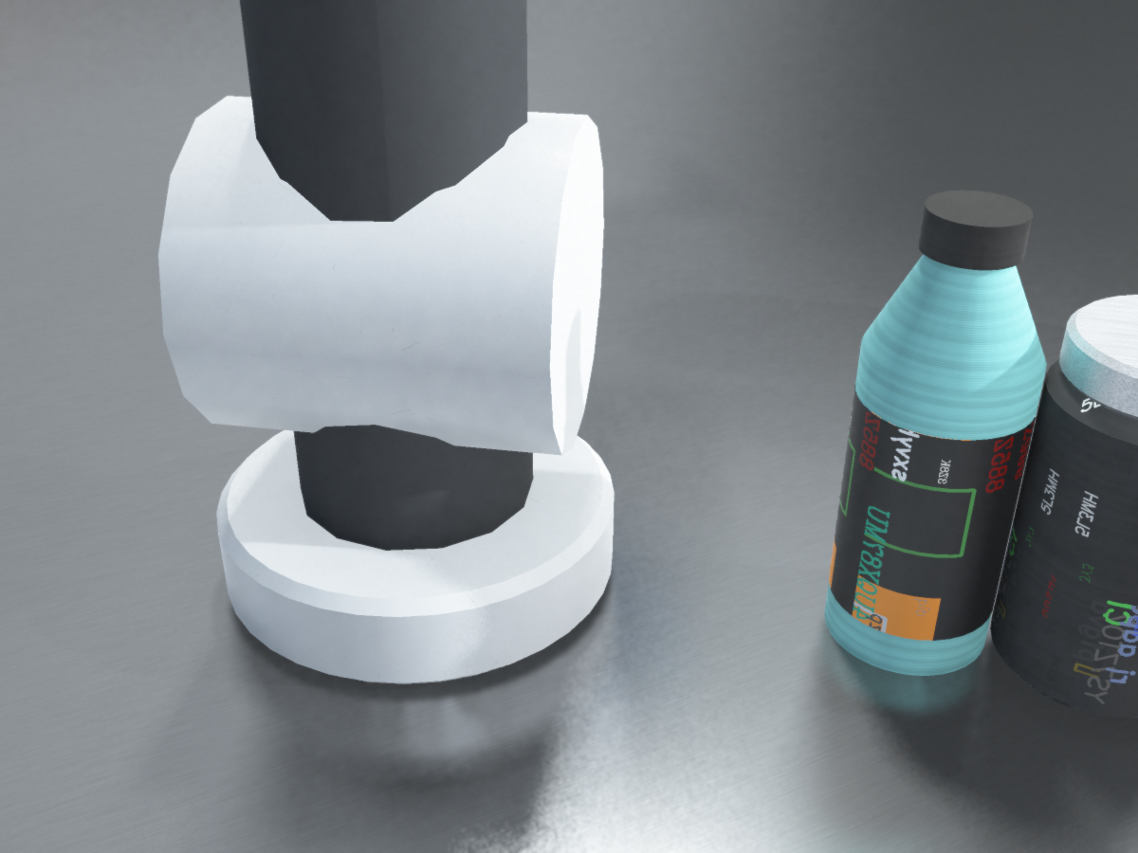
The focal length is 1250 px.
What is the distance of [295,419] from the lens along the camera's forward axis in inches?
15.47

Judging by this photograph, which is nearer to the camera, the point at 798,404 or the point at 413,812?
the point at 413,812

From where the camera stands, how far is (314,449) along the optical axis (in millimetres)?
407

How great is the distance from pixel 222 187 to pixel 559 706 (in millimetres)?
190

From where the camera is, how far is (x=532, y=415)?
1.205 feet

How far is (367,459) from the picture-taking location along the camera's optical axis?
39.6cm

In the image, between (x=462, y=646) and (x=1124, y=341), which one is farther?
(x=462, y=646)

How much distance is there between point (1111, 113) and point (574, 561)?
75.9 cm

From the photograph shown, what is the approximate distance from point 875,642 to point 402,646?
0.154m

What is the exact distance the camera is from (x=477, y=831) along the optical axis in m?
0.355

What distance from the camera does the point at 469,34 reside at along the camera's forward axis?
339 millimetres

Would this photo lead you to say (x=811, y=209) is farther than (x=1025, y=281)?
Yes

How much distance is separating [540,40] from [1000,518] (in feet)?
2.924

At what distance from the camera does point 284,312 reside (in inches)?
14.21

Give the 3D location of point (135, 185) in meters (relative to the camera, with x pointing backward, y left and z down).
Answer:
(-0.820, 0.284, -0.158)

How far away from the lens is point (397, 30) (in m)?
0.329

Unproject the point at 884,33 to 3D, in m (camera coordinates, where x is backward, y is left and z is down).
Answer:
(-1.203, -0.303, -0.378)

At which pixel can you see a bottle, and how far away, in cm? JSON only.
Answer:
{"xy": [938, 444], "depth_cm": 36.9}
